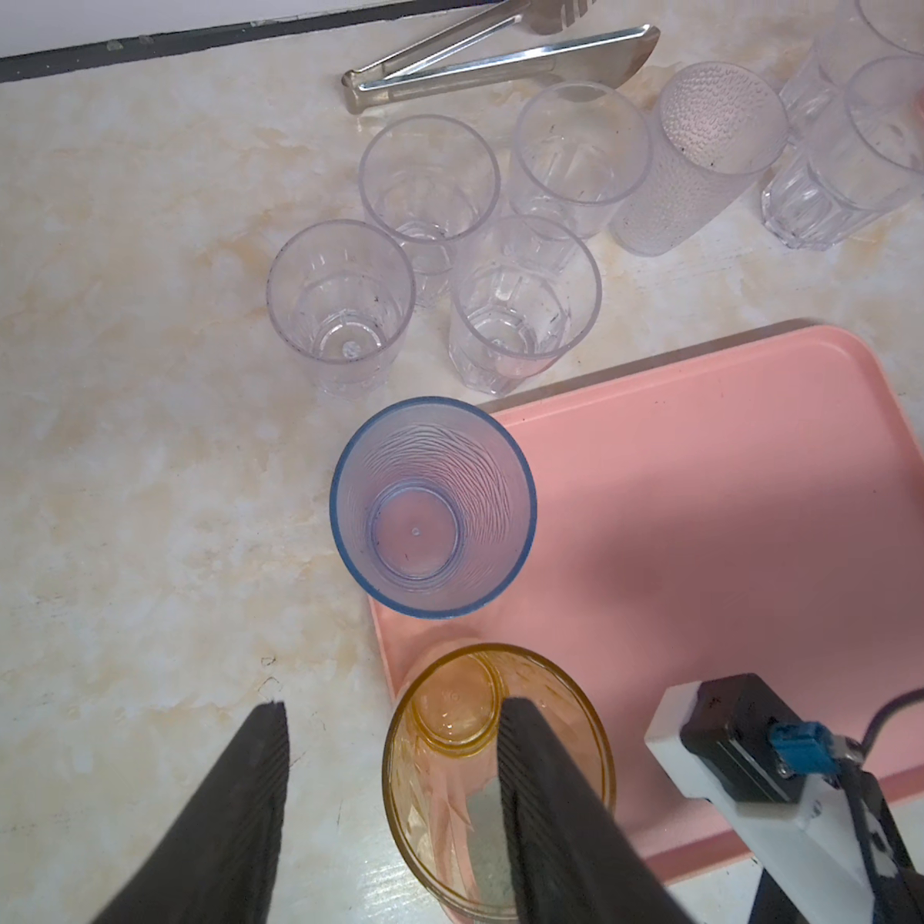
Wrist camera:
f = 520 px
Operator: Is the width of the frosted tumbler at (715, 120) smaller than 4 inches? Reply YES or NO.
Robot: YES
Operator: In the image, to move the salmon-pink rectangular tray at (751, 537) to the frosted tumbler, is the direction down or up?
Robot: up
